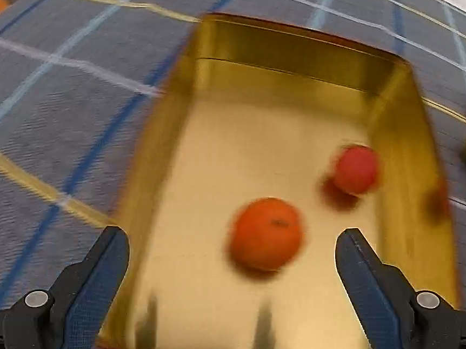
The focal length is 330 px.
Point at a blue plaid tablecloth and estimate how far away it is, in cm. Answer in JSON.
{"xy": [24, 100], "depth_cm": 23.4}
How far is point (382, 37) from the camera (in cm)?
34.7
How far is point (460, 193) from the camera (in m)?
0.224
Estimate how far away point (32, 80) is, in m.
0.249
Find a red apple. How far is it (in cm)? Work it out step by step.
Pixel: (356, 168)
Opposite edges: (349, 196), (362, 145)
Size in pixels = sqrt((362 - 349)^2 + (196 - 145)^2) = 53 px
True size ≈ 3.3 cm
Distance = focal length * true size / size in pixels = 330 * 3.3 / 53 = 20.5 cm
